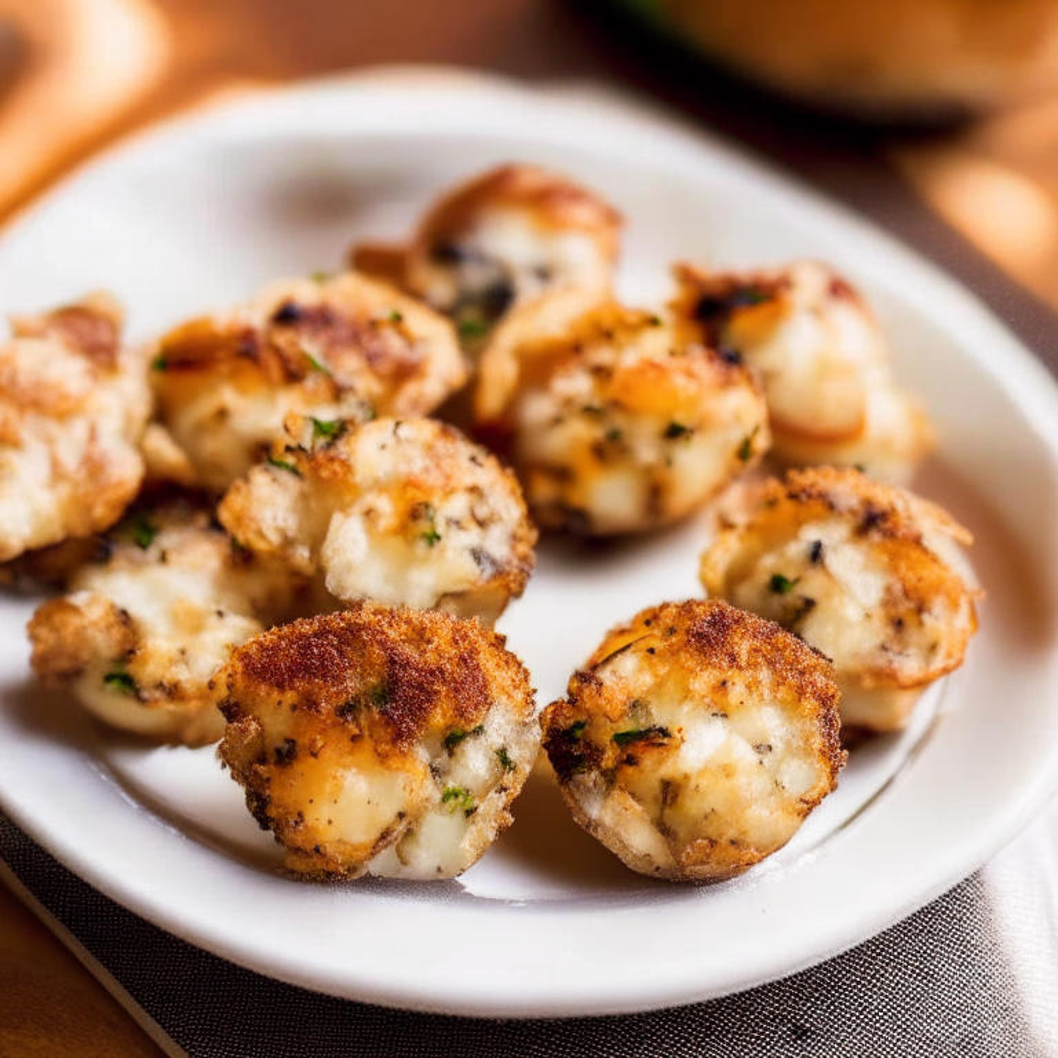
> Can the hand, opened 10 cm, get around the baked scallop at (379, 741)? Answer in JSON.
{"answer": true}
